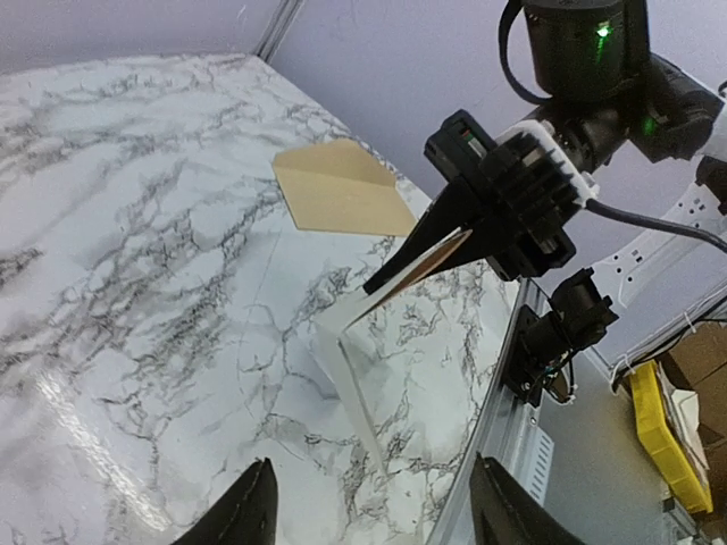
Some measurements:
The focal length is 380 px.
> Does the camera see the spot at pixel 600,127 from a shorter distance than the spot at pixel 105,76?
yes
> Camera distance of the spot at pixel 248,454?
240 mm
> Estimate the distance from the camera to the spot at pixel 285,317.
334 mm
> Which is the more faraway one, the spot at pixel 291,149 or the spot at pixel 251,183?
the spot at pixel 291,149
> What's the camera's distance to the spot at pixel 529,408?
446 mm
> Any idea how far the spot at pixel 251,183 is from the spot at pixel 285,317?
182 mm
